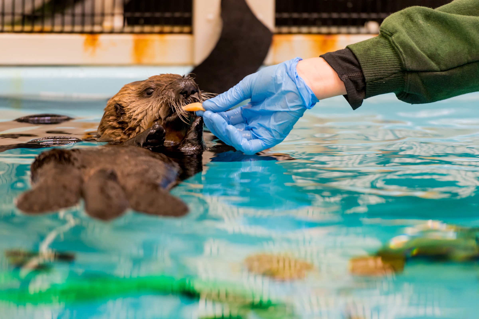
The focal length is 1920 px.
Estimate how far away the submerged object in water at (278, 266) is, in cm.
240.5
